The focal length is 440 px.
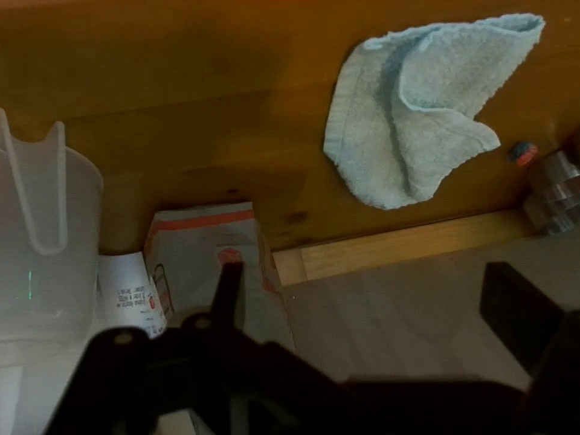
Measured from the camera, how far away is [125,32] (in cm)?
22.5

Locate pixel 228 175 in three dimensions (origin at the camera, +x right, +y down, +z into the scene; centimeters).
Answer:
(-5.2, -3.5, 37.3)

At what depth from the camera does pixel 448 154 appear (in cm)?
37.4

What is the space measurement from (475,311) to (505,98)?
29.1 cm

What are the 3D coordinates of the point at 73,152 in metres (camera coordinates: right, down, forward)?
(-0.144, -0.043, 0.292)

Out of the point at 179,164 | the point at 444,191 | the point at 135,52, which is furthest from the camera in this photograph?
the point at 444,191

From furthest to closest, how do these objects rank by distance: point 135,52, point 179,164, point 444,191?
1. point 444,191
2. point 179,164
3. point 135,52

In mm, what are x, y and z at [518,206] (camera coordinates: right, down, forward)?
(309, -14, 609)

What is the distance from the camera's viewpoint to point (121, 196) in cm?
36.2

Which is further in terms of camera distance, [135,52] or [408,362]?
[408,362]

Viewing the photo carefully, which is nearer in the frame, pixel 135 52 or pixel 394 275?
pixel 135 52

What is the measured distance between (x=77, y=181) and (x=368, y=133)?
21.8 cm

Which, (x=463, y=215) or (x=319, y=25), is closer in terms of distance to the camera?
(x=319, y=25)

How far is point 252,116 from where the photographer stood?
12.18 inches

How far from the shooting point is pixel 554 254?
591 millimetres

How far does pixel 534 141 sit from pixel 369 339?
10.98 inches

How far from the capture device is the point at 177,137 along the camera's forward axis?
31.2cm

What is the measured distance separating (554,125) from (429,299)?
0.24 meters

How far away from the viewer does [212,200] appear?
40.5 cm

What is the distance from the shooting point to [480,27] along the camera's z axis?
26.9 cm

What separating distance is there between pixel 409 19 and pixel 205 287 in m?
0.25

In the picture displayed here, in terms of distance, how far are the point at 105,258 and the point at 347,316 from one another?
285mm

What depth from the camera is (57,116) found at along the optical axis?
265 millimetres
